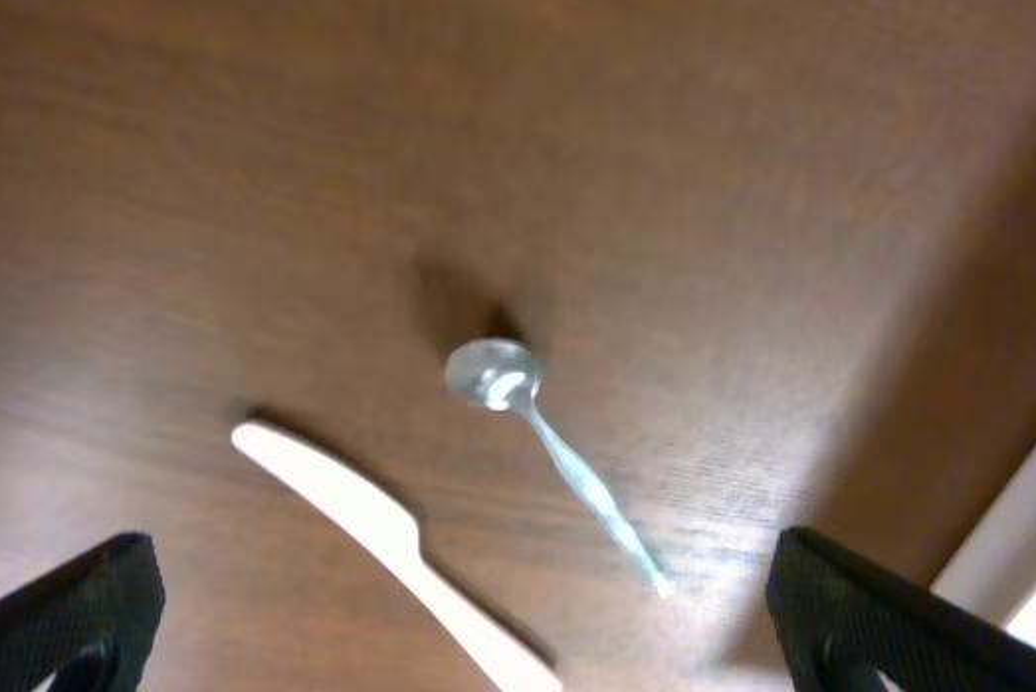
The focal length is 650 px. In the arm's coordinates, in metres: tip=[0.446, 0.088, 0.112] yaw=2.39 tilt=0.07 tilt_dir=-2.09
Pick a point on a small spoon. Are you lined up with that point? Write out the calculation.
Small spoon: at (492, 365)
Spot straight below the gripper: (475, 304)
Offset right in the picture ≈ 0.006 m
Offset up in the picture ≈ -0.021 m
Picture right, in the arm's axes = (cos(yaw), sin(yaw)) = (cos(2.39), sin(2.39)) = (-0.731, 0.683)
Picture up, in the arm's axes = (-sin(yaw), cos(yaw)) = (-0.683, -0.731)
Move = offset right * picture right + offset up * picture up = 0.006 * (-0.731, 0.683) + (-0.021) * (-0.683, -0.731) = (0.010, 0.019) m
New position = tip + move = (0.446, 0.088) + (0.010, 0.019) = (0.456, 0.107) m
Distance to move = sqrt(0.010^2 + 0.019^2) = 0.021 m
Lined up (within 0.02 m)? 0.021 >= 0.02, so no
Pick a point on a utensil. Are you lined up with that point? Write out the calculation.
Utensil: at (329, 484)
Spot straight below the gripper: (475, 304)
Offset right in the picture ≈ -0.053 m
Offset up in the picture ≈ -0.070 m
Picture right, in the arm's axes = (cos(yaw), sin(yaw)) = (cos(2.39), sin(2.39)) = (-0.731, 0.683)
Picture up, in the arm's axes = (-sin(yaw), cos(yaw)) = (-0.683, -0.731)
Move = offset right * picture right + offset up * picture up = -0.053 * (-0.731, 0.683) + (-0.070) * (-0.683, -0.731) = (0.087, 0.015) m
New position = tip + move = (0.446, 0.088) + (0.087, 0.015) = (0.533, 0.103) m
Distance to move = sqrt(0.087^2 + 0.015^2) = 0.088 m
Lined up (within 0.02 m)? 0.088 >= 0.02, so no
